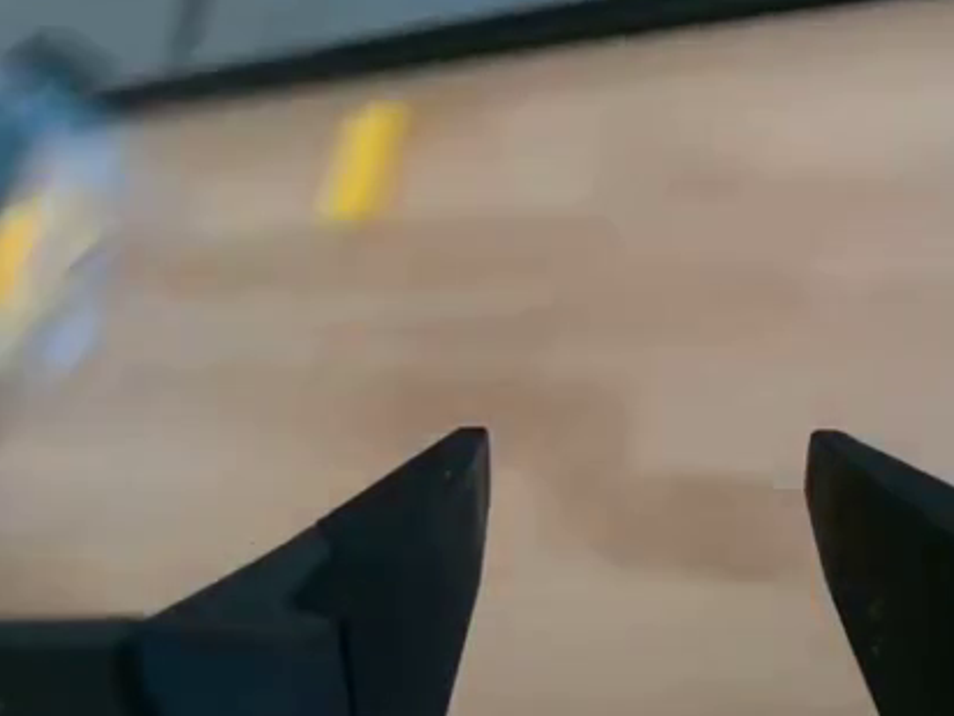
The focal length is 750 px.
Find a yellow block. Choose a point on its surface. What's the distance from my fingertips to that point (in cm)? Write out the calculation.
Where the fingertips would meet: at (656, 455), depth ≈ 10.9 cm
Yellow block: at (353, 195), depth ≈ 46.7 cm
Ahead = object depth − fingertip depth = 46.7 − 10.9 = 35.8 cm
Right of the fingertips ≈ -15.5 cm
Down from the fingertips ≈ -10.1 cm
Total distance = √(ahead² + right² + down²) = √(35.8² + (-15.5)² + (-10.1)²) = 40.3 cm
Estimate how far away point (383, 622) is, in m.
0.064
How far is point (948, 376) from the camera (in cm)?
32.9
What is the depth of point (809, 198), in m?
0.371
